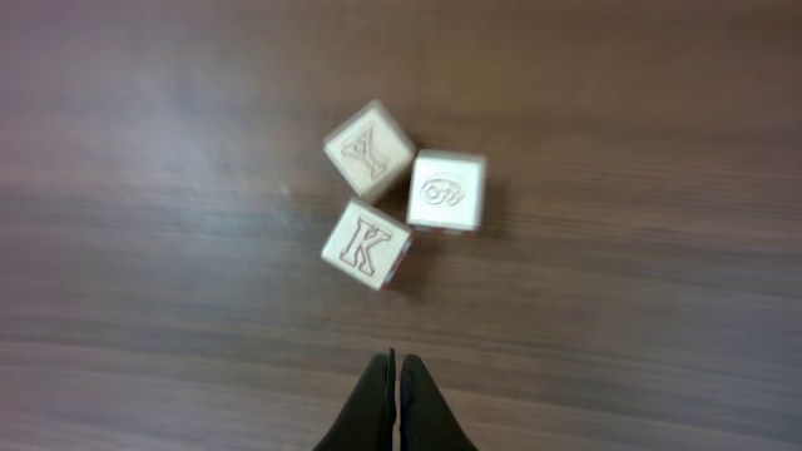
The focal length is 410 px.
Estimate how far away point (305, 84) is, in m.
0.224
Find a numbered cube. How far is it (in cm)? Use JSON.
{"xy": [369, 145], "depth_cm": 18.5}
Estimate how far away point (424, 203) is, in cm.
18.0
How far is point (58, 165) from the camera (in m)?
0.234
